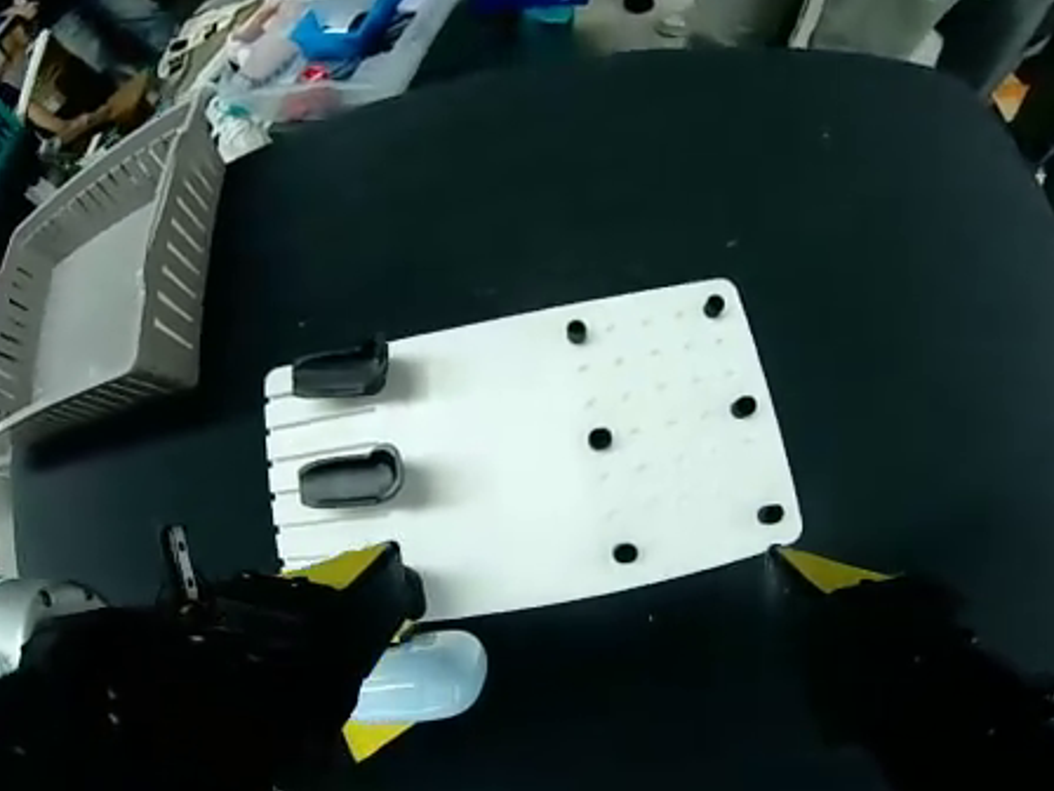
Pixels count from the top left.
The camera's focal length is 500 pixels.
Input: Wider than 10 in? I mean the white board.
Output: Nope
